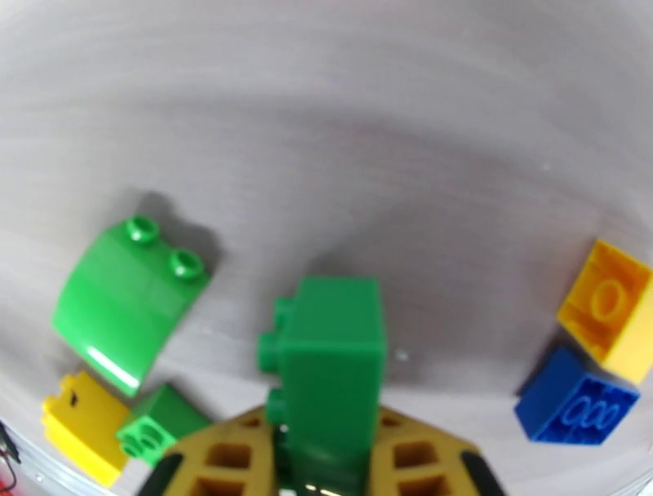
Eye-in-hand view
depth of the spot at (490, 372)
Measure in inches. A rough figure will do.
Approximately 4 in.
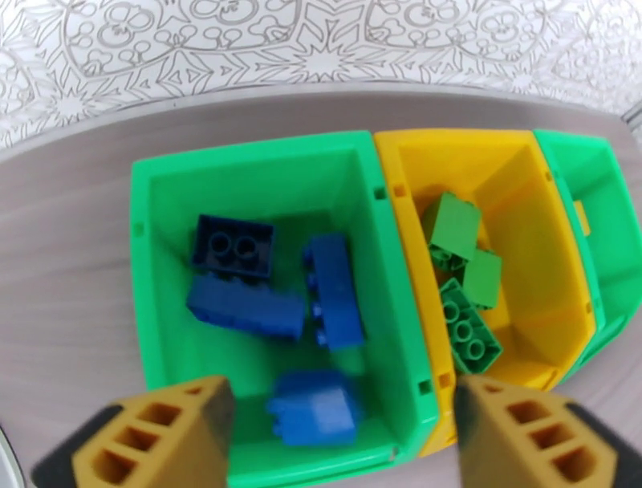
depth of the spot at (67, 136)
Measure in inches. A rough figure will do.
Approximately 8 in.
